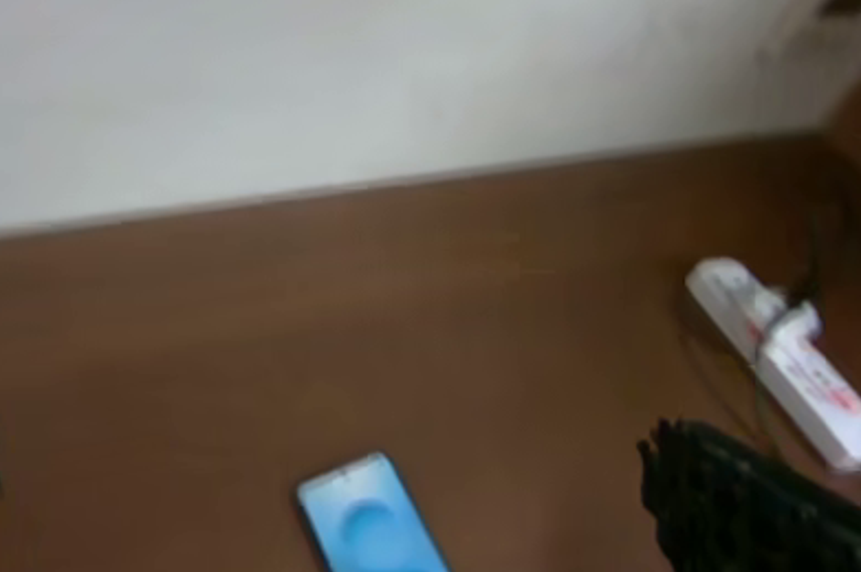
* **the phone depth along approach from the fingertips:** 11 inches.
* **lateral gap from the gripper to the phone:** Right by 1 inch.
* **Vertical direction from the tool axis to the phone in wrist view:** Down.
